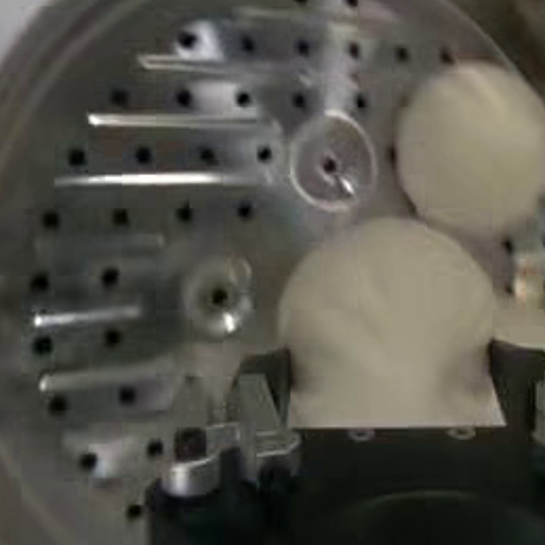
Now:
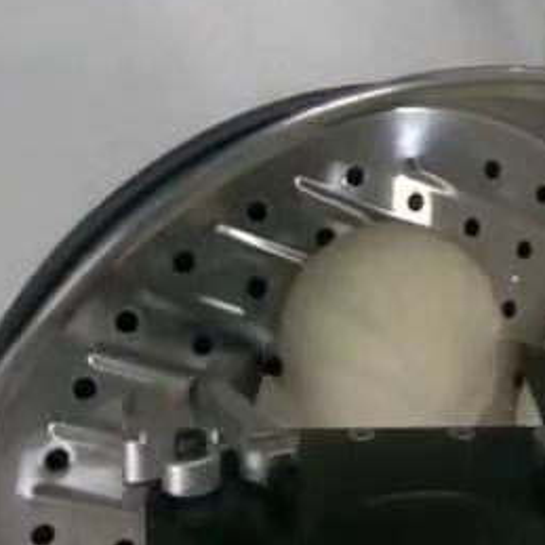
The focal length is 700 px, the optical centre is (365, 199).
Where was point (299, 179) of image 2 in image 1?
[143, 58]
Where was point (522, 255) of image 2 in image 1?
[354, 57]
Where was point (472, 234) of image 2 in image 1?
[304, 53]
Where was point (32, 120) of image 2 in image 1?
out of view
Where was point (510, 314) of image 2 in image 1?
[367, 106]
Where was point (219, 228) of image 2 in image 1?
[94, 120]
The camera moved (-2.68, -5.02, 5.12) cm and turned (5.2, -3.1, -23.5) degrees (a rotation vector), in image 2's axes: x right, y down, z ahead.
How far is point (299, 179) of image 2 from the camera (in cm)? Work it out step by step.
In image 1: (143, 58)
Lens distortion: small
With the camera's turn undone = (143, 58) rotated by (-5.2, 3.1, 23.5) degrees = (246, 56)
Disparity in y = 56 - 179 = -123 px
Pixels from centre = 56 - 199 = -143 px
Depth = (focal length · move down - pixels from centre · move ahead) / disparity = (700 · (-5.02) - (-143) · 5.12) / (-123) = (-3514 - (-732.16)) / (-123) = -2781.84 / (-123) = 22.6 cm
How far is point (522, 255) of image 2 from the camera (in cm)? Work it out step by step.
In image 1: (354, 57)
Lens distortion: small
With the camera's turn undone = (354, 57) rotated by (-5.2, 3.1, 23.5) degrees = (435, 135)
Disparity in y = 135 - 255 = -120 px
Pixels from centre = 135 - 199 = -64 px
Depth = (focal length · move down - pixels from centre · move ahead) / disparity = (700 · (-5.02) - (-64) · 5.12) / (-120) = (-3514 - (-327.68)) / (-120) = -3186.32 / (-120) = 26.6 cm
